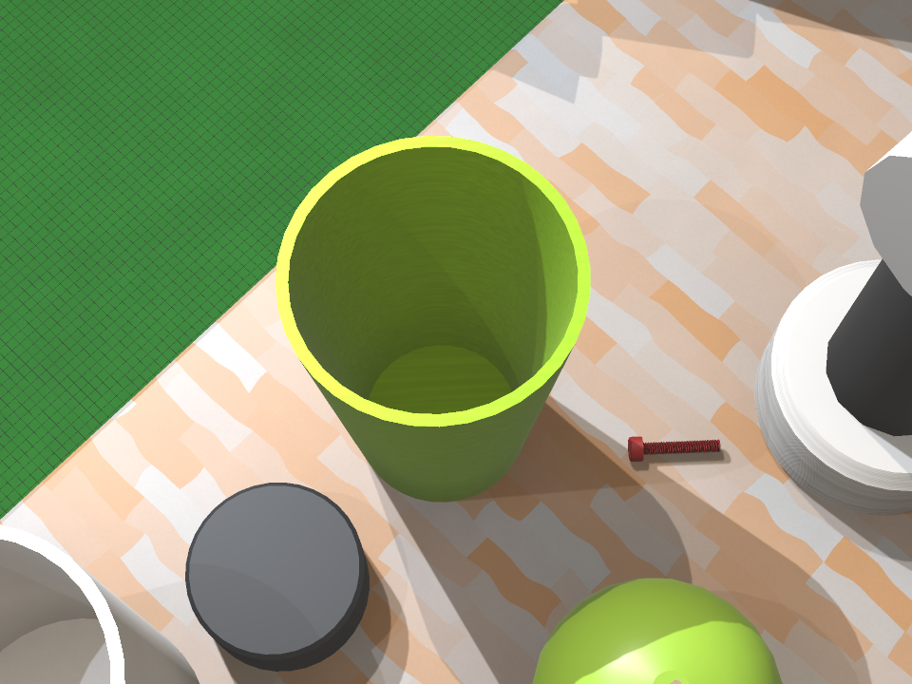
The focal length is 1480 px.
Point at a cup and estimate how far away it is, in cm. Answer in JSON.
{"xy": [434, 306], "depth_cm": 43.7}
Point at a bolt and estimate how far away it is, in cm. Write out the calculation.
Location: (668, 447)
Endpoints: (628, 448), (719, 448)
Size in the image = 719 − 628 = 91 px
Real size ≈ 2.8 cm
Distance = focal length × real size ÷ size in the image = 1480 × 2.8 ÷ 91 = 45.5 cm
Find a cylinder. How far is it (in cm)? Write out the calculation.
Location: (277, 577)
Endpoints: (213, 509), (345, 642)
Size in the image = √((345 − 213)² + (642 − 509)²) = 187 px
Real size ≈ 5.3 cm
Distance = focal length × real size ÷ size in the image = 1480 × 5.3 ÷ 187 = 41.9 cm
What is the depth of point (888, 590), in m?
0.437
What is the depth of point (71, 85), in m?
1.385
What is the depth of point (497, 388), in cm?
45.6
